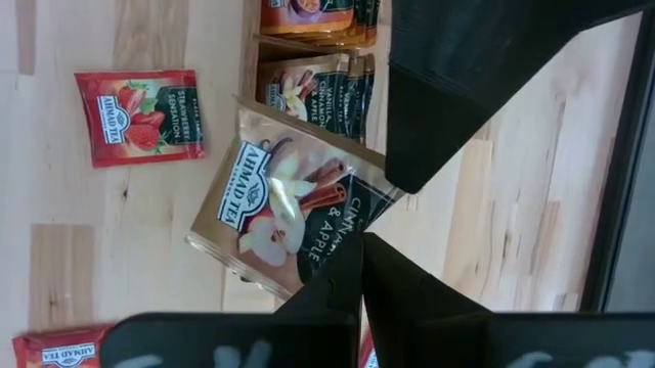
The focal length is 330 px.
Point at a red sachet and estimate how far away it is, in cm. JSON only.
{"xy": [141, 108], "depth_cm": 23.6}
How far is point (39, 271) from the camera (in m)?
0.233
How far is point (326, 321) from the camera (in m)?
0.035
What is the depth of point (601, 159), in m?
0.398
